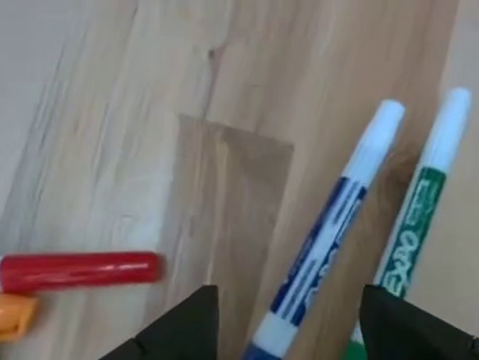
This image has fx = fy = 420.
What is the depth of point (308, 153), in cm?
13.8
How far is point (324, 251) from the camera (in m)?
0.127
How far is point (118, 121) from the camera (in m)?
0.137
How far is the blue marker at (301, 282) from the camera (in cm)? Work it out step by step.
Physical size ≈ 1.0 cm
Edge pixels: (287, 275), (316, 290)
Size in pixels = sqrt((316 - 287)^2 + (290 - 275)^2) = 33 px
Distance from the camera = focal length * physical size / size in pixels = 420 * 1.0 / 33 = 12.7 cm
